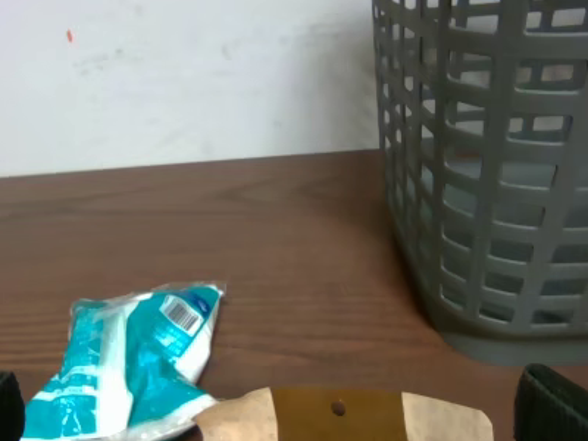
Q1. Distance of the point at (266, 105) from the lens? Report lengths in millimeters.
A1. 593 millimeters, roughly.

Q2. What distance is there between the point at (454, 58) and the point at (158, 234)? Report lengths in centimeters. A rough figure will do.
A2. 33 centimeters or so.

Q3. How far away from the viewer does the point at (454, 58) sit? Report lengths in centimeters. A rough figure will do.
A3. I'd estimate 23 centimeters.

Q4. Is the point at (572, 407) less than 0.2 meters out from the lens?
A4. yes

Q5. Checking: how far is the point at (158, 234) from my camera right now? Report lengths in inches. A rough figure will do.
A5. Roughly 18 inches from the viewpoint.

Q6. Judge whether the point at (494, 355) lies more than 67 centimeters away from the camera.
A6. no

